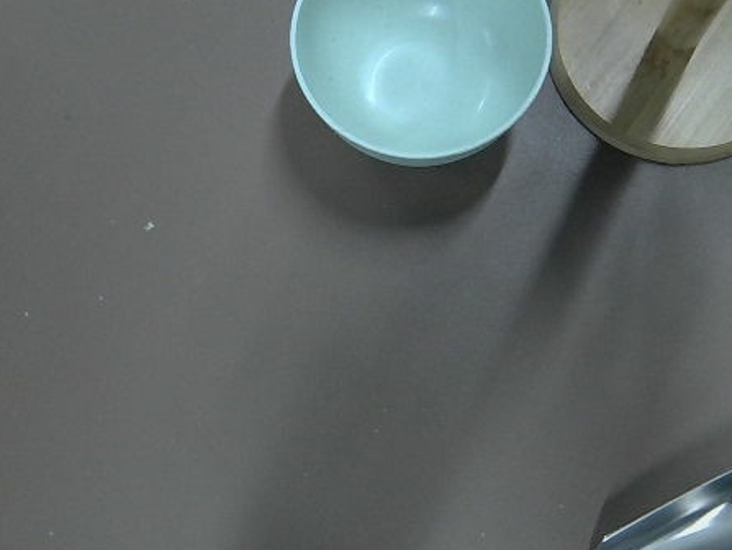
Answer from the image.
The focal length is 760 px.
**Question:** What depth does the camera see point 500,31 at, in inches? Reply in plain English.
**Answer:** From the viewpoint of this photo, point 500,31 is 16.6 inches away.

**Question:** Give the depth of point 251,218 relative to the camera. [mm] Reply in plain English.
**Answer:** In this image, the depth of point 251,218 is roughly 438 millimetres.

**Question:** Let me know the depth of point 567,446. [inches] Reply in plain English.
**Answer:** Seen from the camera, point 567,446 lies at a depth of 15.6 inches.

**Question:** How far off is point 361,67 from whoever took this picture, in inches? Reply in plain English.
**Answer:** Point 361,67 sits 17.2 inches from the camera.

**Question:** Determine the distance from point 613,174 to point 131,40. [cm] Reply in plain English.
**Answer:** A straight line from point 613,174 to point 131,40 would be 29.6 centimetres long.

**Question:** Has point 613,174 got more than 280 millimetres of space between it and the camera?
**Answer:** Yes

